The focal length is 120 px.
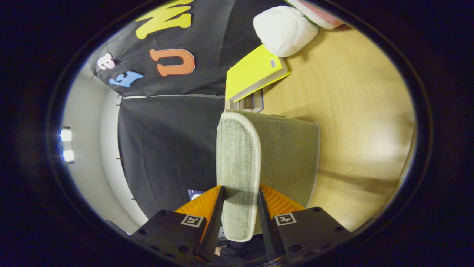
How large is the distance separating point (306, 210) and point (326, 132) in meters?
0.164

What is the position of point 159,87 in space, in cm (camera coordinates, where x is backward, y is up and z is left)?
(-74.2, 48.3, 68.6)

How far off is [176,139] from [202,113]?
0.334 m

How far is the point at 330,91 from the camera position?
5.91 inches

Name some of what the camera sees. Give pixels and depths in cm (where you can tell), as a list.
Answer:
- wooden table [355, 111]
- yellow book [253, 72]: 31.6 cm
- white cushion [283, 30]
- box [292, 159]: 15.5 cm

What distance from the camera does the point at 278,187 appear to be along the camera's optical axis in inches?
5.68

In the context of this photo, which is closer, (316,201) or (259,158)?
(259,158)

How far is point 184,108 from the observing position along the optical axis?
0.909m

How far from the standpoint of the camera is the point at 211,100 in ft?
3.106

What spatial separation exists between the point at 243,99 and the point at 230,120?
1.094 feet

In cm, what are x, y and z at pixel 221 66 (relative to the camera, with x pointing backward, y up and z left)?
(-58.7, 48.1, 11.5)

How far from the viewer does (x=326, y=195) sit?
0.141 m

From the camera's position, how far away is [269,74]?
27.0cm

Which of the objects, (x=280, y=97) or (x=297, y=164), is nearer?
(x=297, y=164)

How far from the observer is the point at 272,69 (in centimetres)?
25.8

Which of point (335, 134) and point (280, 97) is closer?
point (335, 134)

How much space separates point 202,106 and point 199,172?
65.1 centimetres

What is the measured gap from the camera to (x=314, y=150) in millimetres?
181
